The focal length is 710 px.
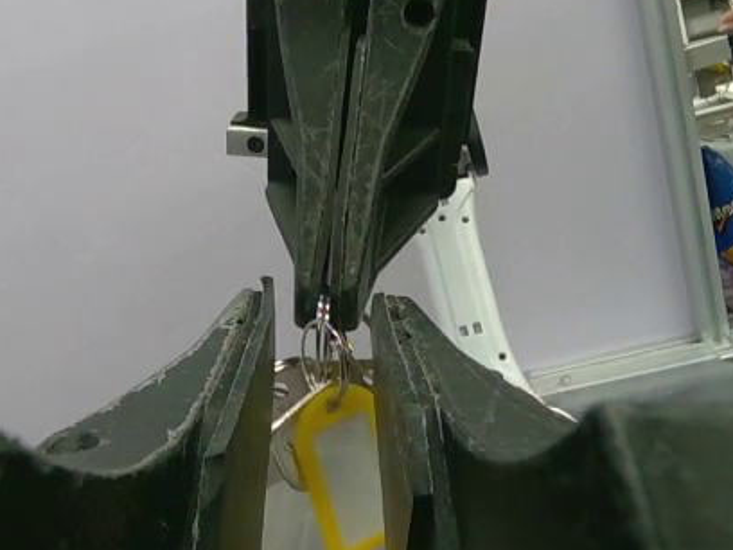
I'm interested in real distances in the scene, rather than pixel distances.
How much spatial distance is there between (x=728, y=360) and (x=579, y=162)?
10.17 inches

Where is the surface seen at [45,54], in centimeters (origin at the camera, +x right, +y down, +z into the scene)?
(-34.5, -23.6, 72.9)

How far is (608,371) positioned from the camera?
2.579ft

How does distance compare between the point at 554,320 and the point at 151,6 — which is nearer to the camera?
the point at 151,6

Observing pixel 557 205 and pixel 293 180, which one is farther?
pixel 557 205

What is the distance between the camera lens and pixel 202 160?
762mm

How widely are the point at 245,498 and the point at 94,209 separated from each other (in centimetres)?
75.4

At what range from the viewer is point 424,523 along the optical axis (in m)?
0.080

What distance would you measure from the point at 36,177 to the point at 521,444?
31.95 inches

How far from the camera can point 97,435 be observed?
75 mm

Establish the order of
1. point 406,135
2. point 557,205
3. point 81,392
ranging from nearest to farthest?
point 406,135 → point 557,205 → point 81,392

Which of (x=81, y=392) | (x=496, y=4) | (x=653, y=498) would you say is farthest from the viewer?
(x=81, y=392)

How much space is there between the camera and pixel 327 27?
0.563ft

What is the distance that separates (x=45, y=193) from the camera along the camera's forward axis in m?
0.780

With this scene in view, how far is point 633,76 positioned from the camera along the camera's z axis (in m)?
0.715

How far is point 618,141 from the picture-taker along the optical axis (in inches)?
29.05

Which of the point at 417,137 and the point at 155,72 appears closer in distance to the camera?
the point at 417,137

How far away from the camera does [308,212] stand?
0.534ft

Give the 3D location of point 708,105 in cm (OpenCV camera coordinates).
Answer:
(73.1, -36.4, 150.2)

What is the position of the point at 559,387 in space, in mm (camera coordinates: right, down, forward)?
(211, 122, 791)

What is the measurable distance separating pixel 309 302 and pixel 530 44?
0.627m

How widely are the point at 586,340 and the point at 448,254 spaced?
35.7 cm

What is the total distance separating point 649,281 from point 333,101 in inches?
27.54
